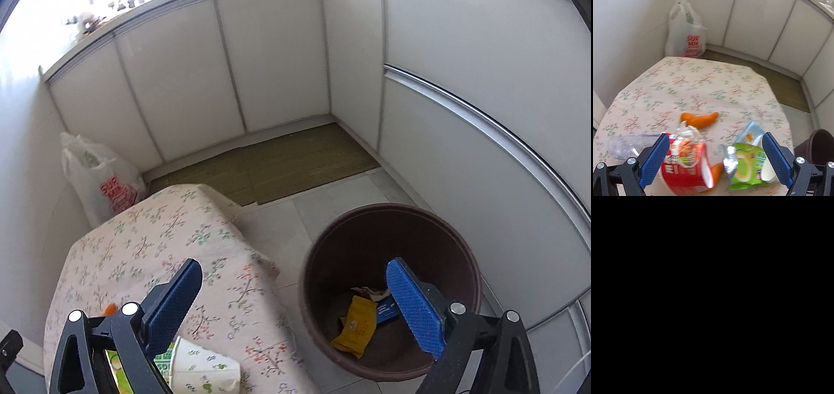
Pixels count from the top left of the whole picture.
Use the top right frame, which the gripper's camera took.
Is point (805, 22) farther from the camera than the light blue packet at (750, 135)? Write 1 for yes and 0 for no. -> 1
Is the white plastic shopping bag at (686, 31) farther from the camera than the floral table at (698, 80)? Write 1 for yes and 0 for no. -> 1
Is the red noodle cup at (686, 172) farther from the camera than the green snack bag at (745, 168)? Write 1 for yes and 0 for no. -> 0
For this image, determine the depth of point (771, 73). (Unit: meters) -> About 1.025 m from the camera.
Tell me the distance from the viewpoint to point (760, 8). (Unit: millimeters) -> 666 mm, roughly.
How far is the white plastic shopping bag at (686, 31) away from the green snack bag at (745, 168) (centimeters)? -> That's roughly 79.8 cm.
